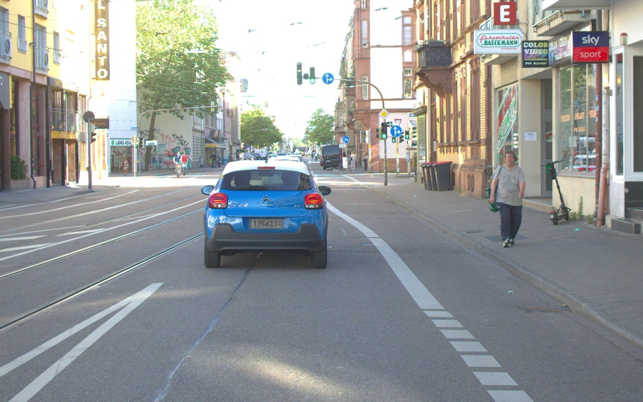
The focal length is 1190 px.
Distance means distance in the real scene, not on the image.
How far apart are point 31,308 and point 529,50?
19.4m

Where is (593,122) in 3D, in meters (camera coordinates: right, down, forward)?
(5.79, -1.65, 25.22)

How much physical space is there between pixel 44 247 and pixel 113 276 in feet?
15.8

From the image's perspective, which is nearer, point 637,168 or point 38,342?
point 38,342

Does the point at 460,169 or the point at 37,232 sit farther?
the point at 460,169

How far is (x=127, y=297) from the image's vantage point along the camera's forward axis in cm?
1274

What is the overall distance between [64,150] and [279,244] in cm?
4691

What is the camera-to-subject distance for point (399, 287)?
1425 centimetres

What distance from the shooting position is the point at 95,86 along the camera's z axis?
65.8 meters

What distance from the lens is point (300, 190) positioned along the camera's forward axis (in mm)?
15696

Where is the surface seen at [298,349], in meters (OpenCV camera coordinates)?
(-0.18, 1.17, 9.43)

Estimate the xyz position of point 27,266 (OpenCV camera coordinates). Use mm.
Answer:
(-3989, 885, 16142)

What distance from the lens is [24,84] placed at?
50.5 meters

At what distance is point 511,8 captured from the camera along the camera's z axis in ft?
94.9

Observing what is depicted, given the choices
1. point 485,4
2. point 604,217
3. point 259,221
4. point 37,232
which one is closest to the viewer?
point 259,221

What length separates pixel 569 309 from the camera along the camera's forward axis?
12529 millimetres

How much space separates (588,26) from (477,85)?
16533 mm

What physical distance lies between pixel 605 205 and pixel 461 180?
21.8 meters

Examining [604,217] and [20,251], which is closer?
[20,251]

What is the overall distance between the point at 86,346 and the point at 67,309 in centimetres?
222

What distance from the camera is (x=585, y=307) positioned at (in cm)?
1226

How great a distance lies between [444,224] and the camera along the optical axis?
86.7 ft

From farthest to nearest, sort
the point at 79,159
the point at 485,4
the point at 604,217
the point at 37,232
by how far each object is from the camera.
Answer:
the point at 79,159, the point at 485,4, the point at 37,232, the point at 604,217
